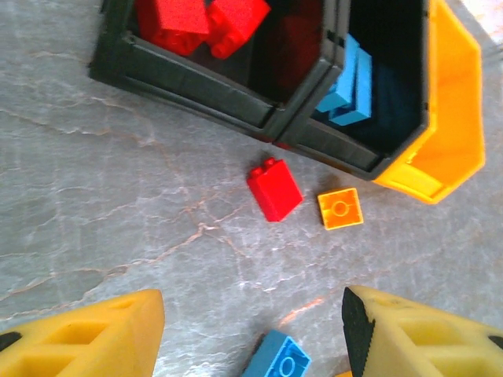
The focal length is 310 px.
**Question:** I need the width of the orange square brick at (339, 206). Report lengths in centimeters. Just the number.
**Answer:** 3.3

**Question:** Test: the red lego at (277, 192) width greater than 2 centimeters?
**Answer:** yes

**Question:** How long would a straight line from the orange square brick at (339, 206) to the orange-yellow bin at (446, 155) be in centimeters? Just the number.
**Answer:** 16.7

